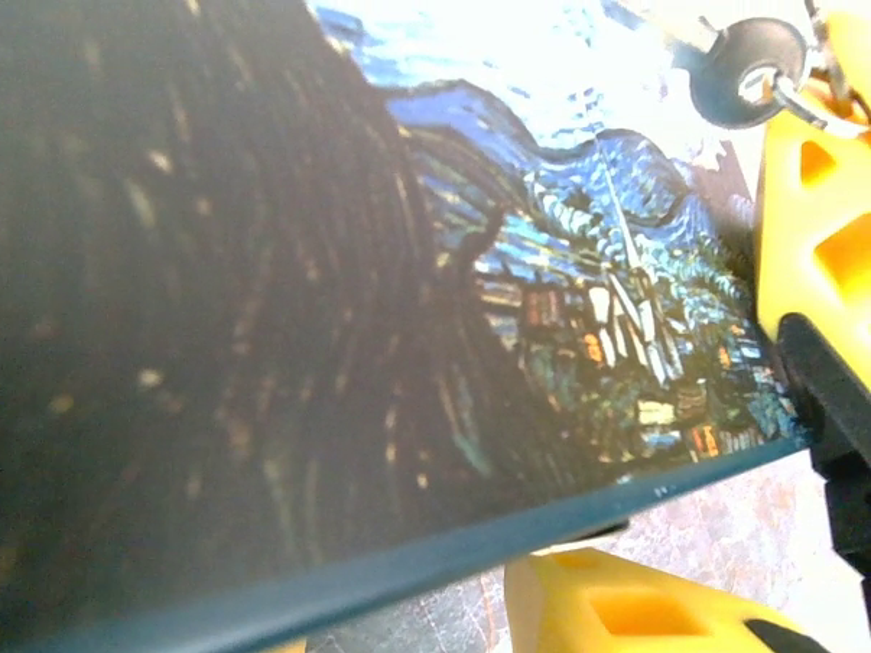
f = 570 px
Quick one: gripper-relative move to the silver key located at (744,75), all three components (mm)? Right 44 millimeters, up 72 millimeters and forward 15 millimeters.
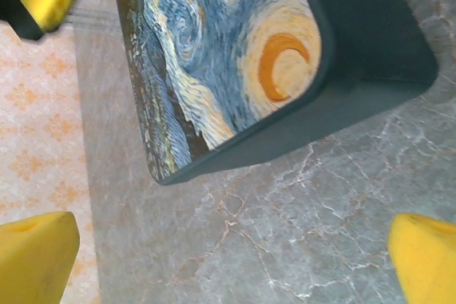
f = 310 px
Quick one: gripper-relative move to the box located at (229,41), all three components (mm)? Left 1 millimeter, up 46 millimeters and forward 40 millimeters.
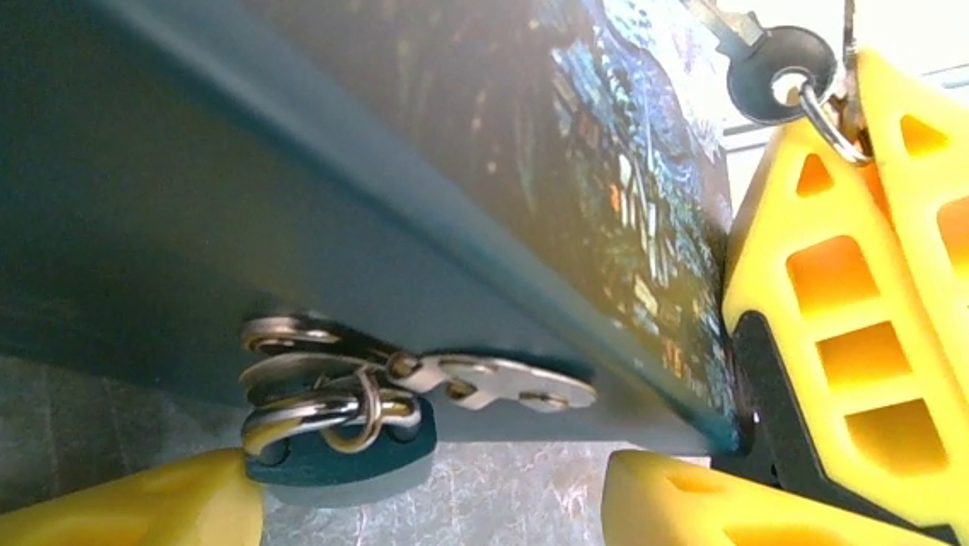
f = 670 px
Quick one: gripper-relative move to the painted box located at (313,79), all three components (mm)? Left 7 millimeters, up 63 millimeters and back 30 millimeters.
